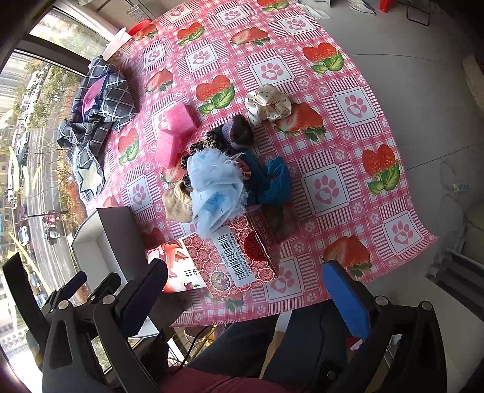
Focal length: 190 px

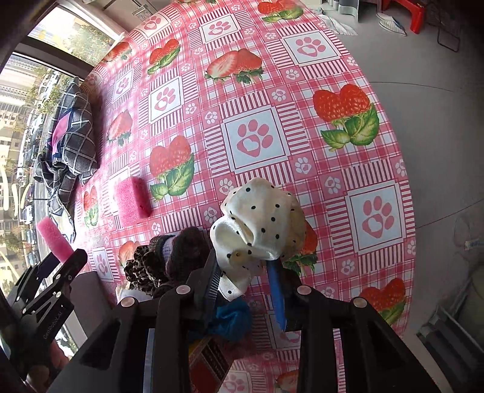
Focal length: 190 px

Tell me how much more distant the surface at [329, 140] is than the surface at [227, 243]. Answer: 96 millimeters
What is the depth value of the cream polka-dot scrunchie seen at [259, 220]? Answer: 93 millimeters
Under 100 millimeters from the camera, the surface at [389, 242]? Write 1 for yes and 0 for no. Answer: 0
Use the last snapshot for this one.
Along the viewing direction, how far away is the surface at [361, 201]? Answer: 181 millimeters
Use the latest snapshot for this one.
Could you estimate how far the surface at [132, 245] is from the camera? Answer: 268 millimeters
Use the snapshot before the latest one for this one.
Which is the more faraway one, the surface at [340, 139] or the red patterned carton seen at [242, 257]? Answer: the surface at [340, 139]
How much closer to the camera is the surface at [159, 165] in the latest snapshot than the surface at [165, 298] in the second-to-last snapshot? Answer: 91 millimeters
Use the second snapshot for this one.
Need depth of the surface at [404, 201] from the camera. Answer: 157 millimeters
